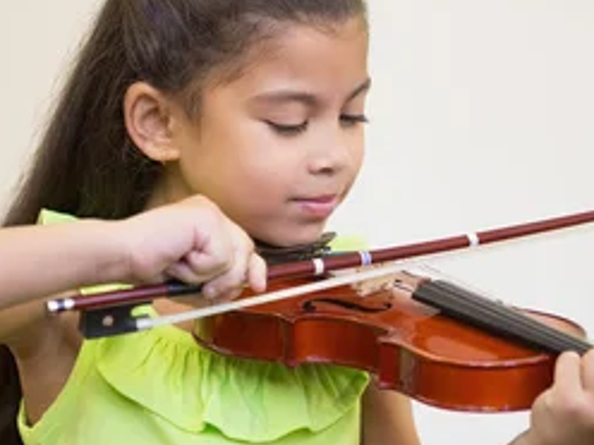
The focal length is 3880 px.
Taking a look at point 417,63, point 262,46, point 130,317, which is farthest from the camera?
point 417,63

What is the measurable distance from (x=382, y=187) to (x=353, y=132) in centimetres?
352

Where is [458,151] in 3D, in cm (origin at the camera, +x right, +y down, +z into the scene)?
(28, -12, 668)

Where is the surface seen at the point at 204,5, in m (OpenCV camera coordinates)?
(-0.07, -0.17, 3.13)

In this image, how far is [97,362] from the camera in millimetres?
3037

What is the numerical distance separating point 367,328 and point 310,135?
0.16 meters

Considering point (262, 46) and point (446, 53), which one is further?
point (446, 53)

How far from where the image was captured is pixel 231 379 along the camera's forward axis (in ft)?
9.84

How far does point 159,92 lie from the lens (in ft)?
10.5

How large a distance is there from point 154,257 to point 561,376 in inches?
11.3

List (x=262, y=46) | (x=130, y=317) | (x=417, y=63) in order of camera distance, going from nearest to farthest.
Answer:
(x=130, y=317) < (x=262, y=46) < (x=417, y=63)

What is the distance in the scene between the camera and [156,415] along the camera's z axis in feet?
9.67

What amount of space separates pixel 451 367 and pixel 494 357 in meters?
0.06

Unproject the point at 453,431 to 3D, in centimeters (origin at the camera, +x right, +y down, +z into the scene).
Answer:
(27, 35, 654)

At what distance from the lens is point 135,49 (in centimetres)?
327

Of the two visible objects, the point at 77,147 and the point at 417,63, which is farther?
the point at 417,63

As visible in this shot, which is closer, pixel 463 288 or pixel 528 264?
pixel 463 288

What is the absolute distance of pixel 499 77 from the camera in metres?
6.78

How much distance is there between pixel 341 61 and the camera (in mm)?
3029

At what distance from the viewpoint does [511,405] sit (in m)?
2.69

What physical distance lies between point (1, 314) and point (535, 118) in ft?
13.0

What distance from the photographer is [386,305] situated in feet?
9.97

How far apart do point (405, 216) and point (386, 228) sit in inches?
2.6
